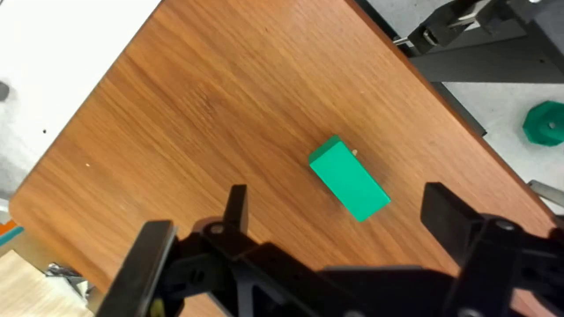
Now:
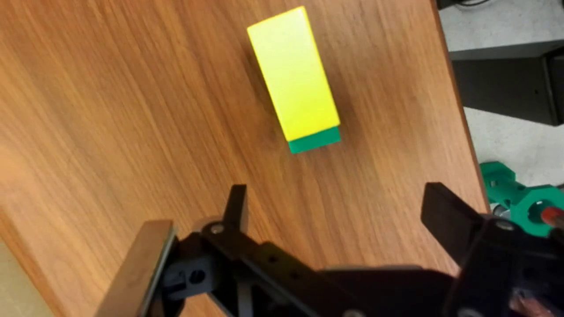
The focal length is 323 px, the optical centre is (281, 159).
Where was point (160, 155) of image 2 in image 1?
hidden
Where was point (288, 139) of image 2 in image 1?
[354, 218]
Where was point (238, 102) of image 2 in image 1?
[303, 195]
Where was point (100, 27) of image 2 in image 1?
[194, 183]
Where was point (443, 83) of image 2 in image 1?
[450, 121]
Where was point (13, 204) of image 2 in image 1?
out of view
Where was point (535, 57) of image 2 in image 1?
[525, 34]
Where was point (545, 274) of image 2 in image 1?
on the gripper
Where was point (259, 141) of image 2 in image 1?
[329, 215]
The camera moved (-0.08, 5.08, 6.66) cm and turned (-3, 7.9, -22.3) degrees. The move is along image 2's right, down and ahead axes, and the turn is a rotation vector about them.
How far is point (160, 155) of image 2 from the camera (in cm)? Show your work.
In image 1: hidden, so can't triangulate
Estimated depth ≈ 21.8 cm
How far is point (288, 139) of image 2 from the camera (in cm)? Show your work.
In image 1: (354, 218)
Lens distortion: small
With the camera's turn undone = (354, 218) rotated by (3, -7.9, 22.3) degrees = (285, 214)
Disparity in y = 214 - 139 = 75 px
Pixels from centre = 214 - 159 = 55 px
Depth = (focal length · move down - pixels from centre · move ahead) / disparity = (323 · 5.08 - 55 · 6.66) / 75 = (1640.84 - 366.3) / 75 = 1274.54 / 75 = 17.0 cm
